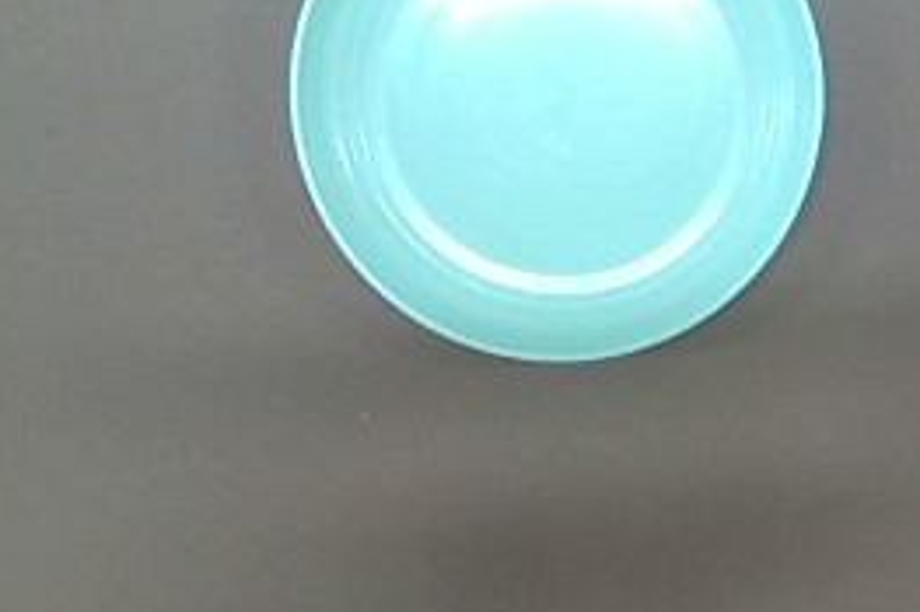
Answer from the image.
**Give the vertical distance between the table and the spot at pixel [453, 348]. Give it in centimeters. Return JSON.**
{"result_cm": 0.0}

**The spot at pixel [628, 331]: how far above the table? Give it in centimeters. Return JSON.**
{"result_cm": 2.2}

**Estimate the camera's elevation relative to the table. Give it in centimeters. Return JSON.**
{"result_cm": 53.4}

